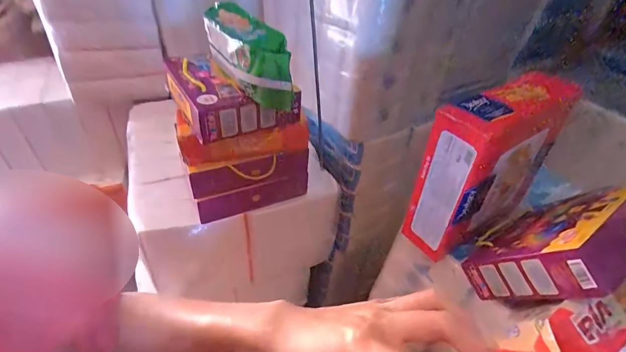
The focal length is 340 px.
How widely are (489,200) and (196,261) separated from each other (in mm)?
604

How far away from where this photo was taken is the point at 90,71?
90.6 cm

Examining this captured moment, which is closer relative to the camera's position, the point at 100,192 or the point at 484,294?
the point at 484,294

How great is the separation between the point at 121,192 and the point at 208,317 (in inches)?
41.24

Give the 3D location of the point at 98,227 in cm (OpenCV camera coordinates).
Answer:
(-74.9, 17.8, 119.9)

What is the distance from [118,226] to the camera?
4.005 feet

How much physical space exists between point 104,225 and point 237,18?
0.99m

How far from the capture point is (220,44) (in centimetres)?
54.8

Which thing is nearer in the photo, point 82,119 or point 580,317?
point 580,317

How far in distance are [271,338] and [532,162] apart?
57.7 centimetres

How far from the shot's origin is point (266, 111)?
0.57 metres

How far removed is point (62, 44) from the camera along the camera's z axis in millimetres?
857

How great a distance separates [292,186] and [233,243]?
0.599ft

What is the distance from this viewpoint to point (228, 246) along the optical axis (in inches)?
30.04

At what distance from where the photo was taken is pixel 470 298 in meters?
0.58

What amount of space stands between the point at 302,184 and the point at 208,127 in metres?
0.28

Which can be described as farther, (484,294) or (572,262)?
(484,294)

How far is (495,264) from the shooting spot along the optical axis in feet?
1.71

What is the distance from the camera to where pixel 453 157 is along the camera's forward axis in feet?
1.65

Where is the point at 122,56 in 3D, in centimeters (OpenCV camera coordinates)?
(-47.3, -29.6, 85.3)

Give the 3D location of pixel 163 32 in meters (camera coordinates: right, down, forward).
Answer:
(-0.435, -0.416, 0.997)

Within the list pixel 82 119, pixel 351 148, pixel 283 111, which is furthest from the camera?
pixel 82 119

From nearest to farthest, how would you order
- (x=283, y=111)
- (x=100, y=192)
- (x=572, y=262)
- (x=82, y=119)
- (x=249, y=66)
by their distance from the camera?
(x=572, y=262)
(x=249, y=66)
(x=283, y=111)
(x=82, y=119)
(x=100, y=192)
